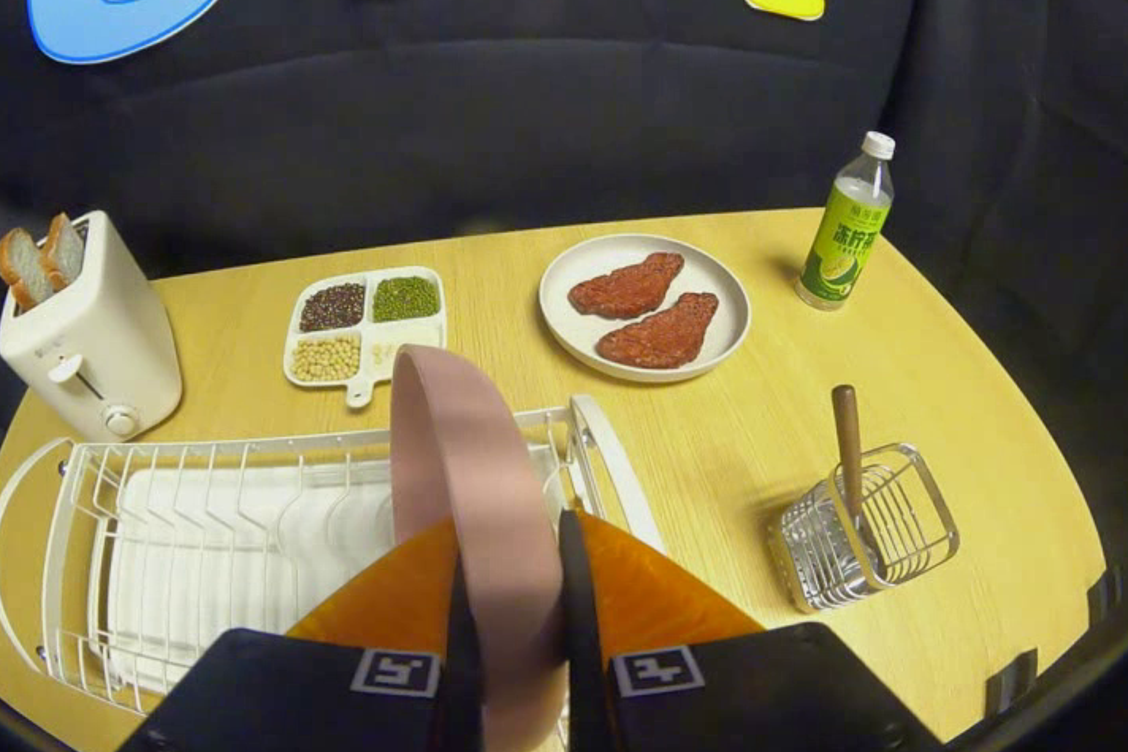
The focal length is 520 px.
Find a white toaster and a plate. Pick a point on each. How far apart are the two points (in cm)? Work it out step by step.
White toaster: pixel (89, 344), depth ≈ 29.3 cm
Plate: pixel (623, 249), depth ≈ 53.8 cm
Difference in the image plane ≈ 45.1 cm
Depth difference = 53.8 - 29.3 = 24.5 cm
Distance = √(difference in the image plane² + depth difference²) = √(45.1² + 24.5²) = 51.3 cm
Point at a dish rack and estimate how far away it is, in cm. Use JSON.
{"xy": [208, 531], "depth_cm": 30.3}
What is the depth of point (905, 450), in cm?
25.4
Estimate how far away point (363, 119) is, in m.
0.51
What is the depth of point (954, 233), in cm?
66.7
